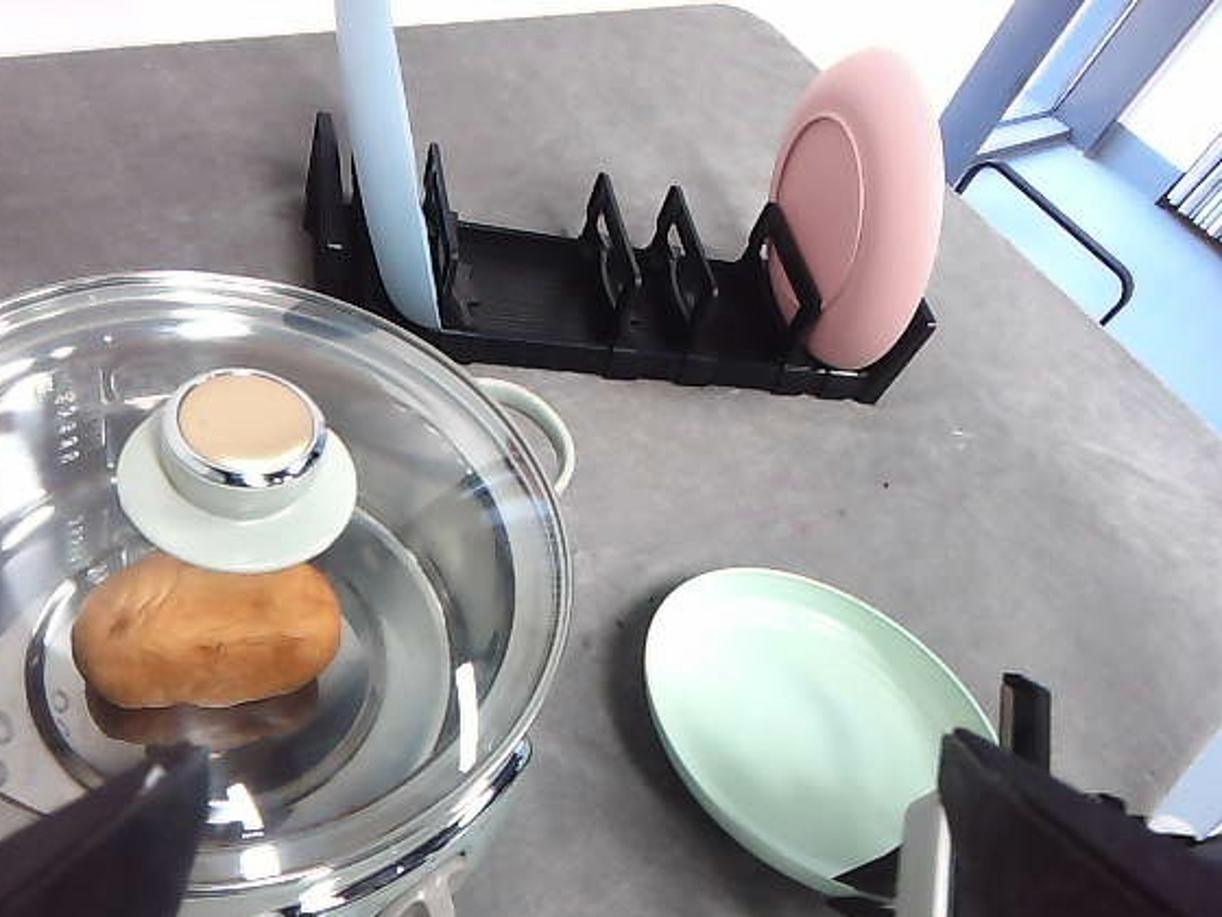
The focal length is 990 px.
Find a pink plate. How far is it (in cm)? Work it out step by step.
Location: (858, 169)
Edges: (830, 68), (899, 335)
Apparent size = sqrt((899 - 830)^2 + (335 - 68)^2) = 276 px
Real size ≈ 17.6 cm
Distance = focal length * real size / apparent size = 990 * 17.6 / 276 = 63.1 cm
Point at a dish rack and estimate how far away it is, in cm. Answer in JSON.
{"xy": [592, 304], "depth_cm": 68.3}
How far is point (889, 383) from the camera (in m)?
0.718
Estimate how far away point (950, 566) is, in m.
0.658
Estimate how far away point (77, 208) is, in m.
0.592
